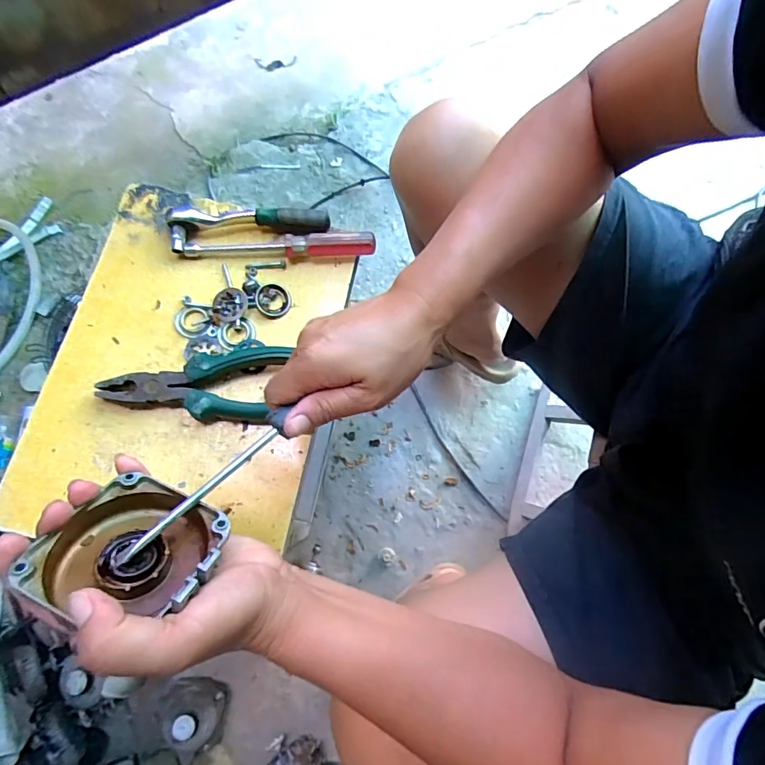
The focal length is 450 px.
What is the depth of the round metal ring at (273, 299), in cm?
42.7
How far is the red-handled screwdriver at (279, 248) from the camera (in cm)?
43.4
